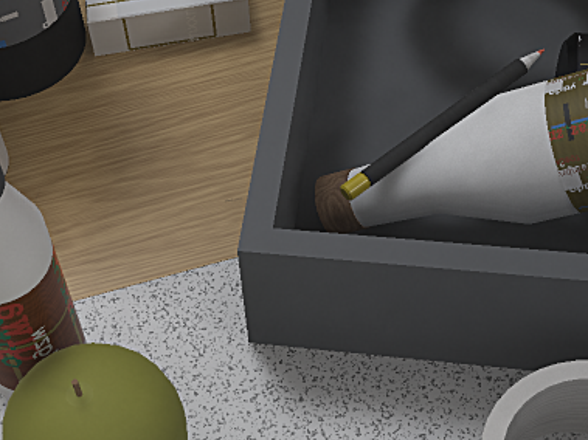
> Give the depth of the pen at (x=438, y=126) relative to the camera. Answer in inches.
~21.4 inches
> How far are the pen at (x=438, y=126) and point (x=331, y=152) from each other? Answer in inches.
~3.2 inches
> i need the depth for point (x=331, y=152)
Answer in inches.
~24.0 inches
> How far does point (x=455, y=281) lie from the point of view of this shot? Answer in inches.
~19.0 inches
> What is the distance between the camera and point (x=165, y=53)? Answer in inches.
~26.1 inches
